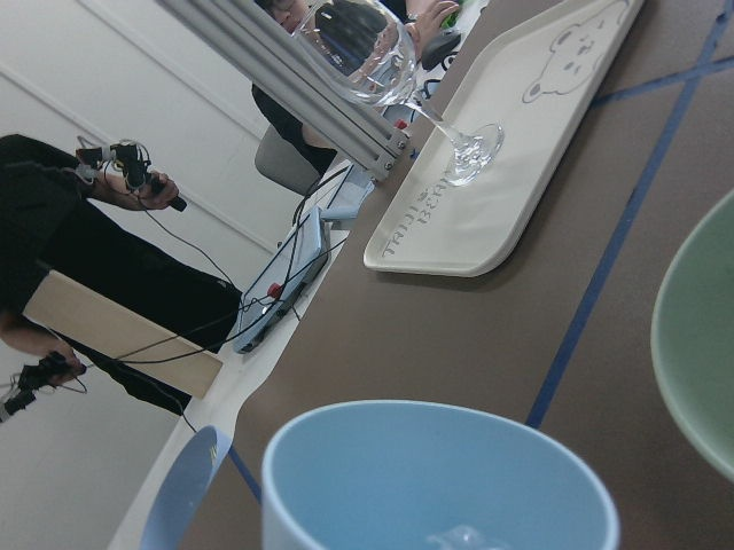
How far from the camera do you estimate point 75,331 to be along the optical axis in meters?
1.061

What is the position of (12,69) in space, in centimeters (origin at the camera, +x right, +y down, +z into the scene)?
(-140.0, -82.3, 208.6)

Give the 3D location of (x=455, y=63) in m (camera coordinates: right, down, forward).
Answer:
(0.117, -0.285, 0.708)

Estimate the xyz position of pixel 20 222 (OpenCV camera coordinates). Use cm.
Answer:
(-66.2, -10.5, 101.2)

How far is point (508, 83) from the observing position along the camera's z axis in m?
0.536

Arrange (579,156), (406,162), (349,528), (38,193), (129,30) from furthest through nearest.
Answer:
1. (129,30)
2. (38,193)
3. (406,162)
4. (579,156)
5. (349,528)

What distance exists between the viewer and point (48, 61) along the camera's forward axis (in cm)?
214.4

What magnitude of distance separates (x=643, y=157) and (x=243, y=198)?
91.18 inches

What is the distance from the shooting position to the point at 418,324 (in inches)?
16.84

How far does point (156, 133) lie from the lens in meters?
2.326

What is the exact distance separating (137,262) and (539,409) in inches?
56.08

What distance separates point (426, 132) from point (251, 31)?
0.226 meters

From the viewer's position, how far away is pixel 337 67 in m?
0.434

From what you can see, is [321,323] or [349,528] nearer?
[349,528]

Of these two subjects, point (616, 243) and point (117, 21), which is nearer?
point (616, 243)

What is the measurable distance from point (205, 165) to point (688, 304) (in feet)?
7.992

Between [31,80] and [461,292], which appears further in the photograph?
[31,80]

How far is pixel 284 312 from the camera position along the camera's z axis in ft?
3.308

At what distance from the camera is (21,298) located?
1016 mm

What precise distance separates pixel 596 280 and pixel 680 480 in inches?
4.79

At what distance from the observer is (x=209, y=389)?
1164mm

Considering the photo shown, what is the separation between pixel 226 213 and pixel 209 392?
145.7 cm

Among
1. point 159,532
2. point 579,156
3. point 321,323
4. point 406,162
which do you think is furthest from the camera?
point 159,532
